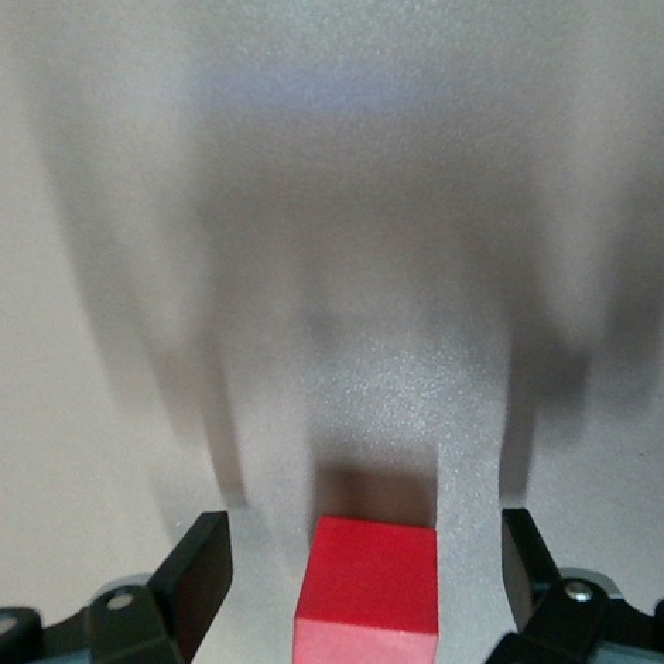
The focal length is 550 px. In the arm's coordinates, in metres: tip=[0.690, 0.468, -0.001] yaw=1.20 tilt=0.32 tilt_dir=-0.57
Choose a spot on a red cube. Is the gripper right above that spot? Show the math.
Red cube: pixel (372, 598)
Going straight down, the gripper lands at: (365, 526)
Offset right in the image ≈ 0.005 m
Offset up in the image ≈ 0.003 m
Image right, in the arm's axes = (cos(yaw), sin(yaw)) = (cos(1.20), sin(1.20)) = (0.362, 0.932)
Image up, in the arm's axes = (-sin(yaw), cos(yaw)) = (-0.932, 0.362)
Move = offset right × image right + offset up × image up = 0.005 × (0.362, 0.932) + 0.003 × (-0.932, 0.362) = (-0.001, 0.006) m
Goal = tip + move = (0.690, 0.468) + (-0.001, 0.006) = (0.689, 0.474) m
Length of the move = √((-0.001)² + 0.006²) = 0.006 m
Lined up (within 0.02 m)? 0.006 < 0.02, so yes
